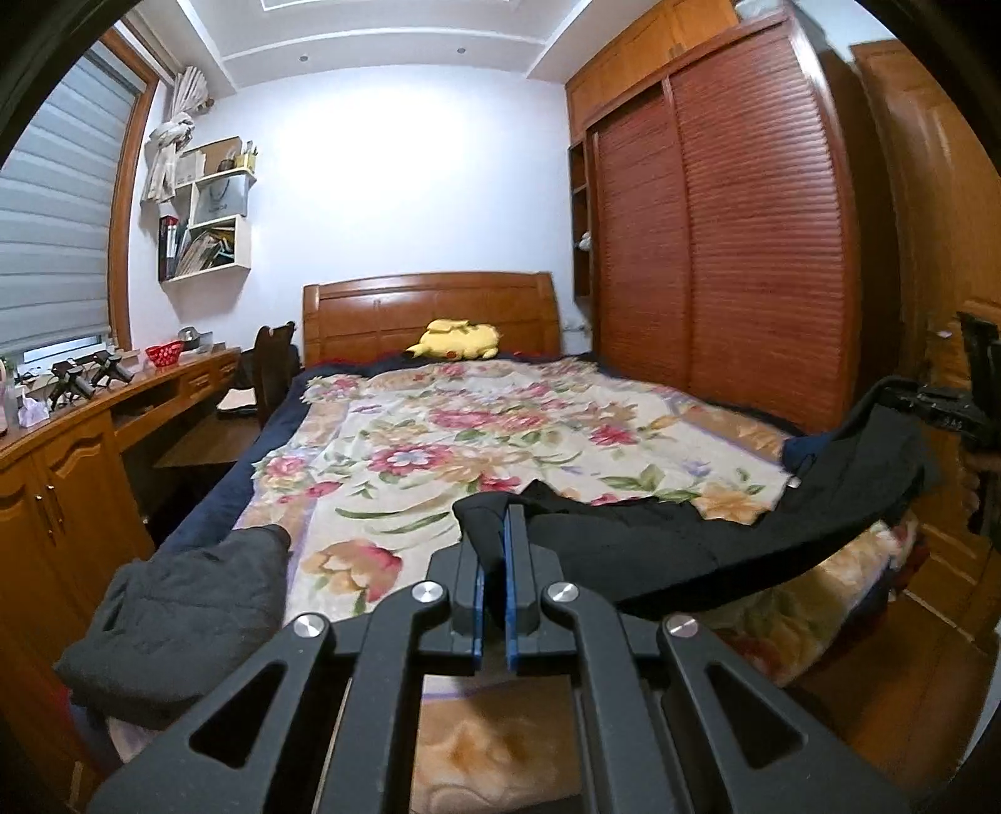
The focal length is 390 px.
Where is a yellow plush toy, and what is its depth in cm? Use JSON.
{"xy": [450, 337], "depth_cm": 188.7}
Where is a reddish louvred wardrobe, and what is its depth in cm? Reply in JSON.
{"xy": [724, 255], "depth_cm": 106.0}
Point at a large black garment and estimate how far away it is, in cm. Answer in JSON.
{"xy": [210, 600], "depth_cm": 33.1}
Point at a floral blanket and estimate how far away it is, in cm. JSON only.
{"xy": [363, 487], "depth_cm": 75.9}
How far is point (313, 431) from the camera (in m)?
1.11
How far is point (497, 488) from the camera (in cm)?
75.9
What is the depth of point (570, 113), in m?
1.95
